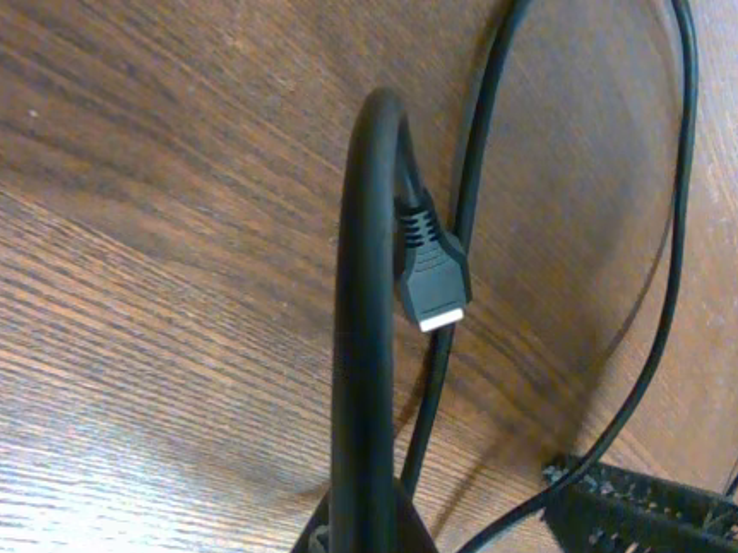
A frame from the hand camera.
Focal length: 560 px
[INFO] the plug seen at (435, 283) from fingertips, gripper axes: right by 1.7 cm, up by 1.1 cm, forward by 7.2 cm
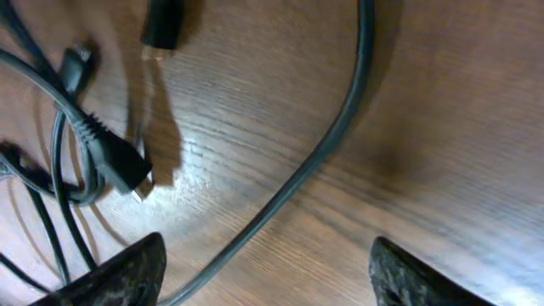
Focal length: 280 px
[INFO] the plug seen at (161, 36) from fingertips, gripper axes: left by 4.9 cm, up by 6.7 cm, forward by 6.1 cm
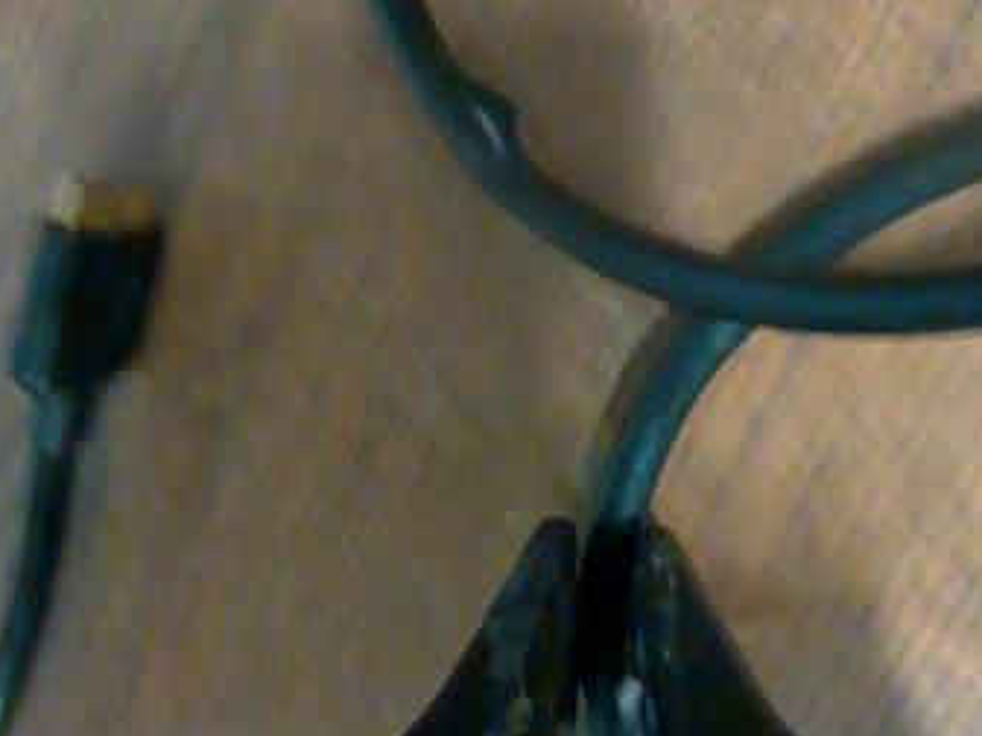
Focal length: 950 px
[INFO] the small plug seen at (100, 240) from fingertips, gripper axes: left by 6.5 cm, up by 2.1 cm, forward by 3.6 cm
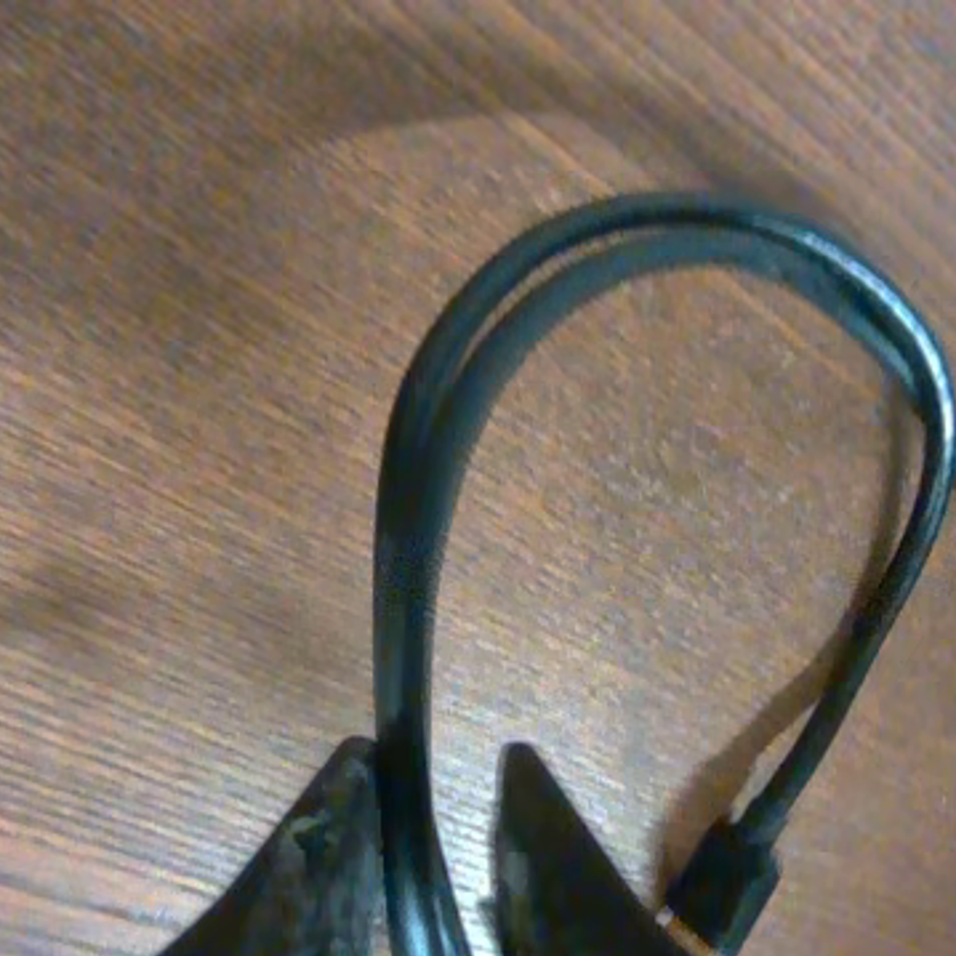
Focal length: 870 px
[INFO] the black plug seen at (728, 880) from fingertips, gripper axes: right by 5.4 cm, down by 7.2 cm, forward by 4.7 cm
